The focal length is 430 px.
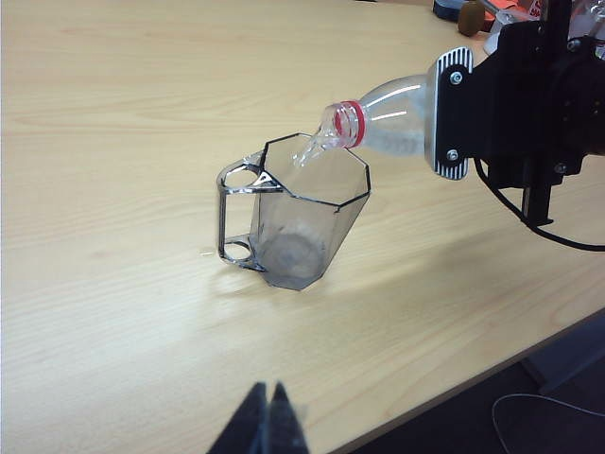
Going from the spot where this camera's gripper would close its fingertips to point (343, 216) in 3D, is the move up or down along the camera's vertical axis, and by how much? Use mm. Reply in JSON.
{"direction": "up", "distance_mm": 46}

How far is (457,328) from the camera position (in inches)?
14.20

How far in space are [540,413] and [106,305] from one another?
1.32m

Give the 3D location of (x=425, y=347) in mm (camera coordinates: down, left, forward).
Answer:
(94, -91, 339)

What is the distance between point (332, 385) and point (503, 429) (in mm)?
1107

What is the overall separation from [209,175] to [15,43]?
31.2 cm

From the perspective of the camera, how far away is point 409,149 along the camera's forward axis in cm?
30.3

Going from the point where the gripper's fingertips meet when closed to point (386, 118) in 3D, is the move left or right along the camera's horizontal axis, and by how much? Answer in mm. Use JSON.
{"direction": "right", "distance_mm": 60}

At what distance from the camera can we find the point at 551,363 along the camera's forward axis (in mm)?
1267

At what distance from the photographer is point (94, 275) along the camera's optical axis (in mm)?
313

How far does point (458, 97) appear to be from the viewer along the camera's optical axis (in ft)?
0.89

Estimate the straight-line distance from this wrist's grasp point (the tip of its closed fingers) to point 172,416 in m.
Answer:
0.19

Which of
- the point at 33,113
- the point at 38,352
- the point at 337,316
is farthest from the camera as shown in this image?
the point at 33,113

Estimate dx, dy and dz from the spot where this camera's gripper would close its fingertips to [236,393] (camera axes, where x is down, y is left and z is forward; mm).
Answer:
(69, 38, 182)

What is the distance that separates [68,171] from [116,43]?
0.27 metres

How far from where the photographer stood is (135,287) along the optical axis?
1.031 ft

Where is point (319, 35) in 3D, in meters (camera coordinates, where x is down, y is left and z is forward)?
(-0.338, -0.015, 0.755)

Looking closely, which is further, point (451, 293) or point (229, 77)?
point (229, 77)

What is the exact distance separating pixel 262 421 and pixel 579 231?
1.755 ft

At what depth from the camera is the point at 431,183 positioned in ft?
1.67

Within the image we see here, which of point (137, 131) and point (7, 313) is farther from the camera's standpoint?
point (137, 131)

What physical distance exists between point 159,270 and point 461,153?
235 mm

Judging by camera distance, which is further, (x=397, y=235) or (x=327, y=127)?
(x=397, y=235)

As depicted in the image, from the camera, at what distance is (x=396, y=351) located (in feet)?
1.08

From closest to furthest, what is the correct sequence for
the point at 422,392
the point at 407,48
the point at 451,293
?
1. the point at 422,392
2. the point at 451,293
3. the point at 407,48

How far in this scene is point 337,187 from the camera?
329mm

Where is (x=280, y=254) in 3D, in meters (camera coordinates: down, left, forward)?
(0.020, 0.022, 0.315)
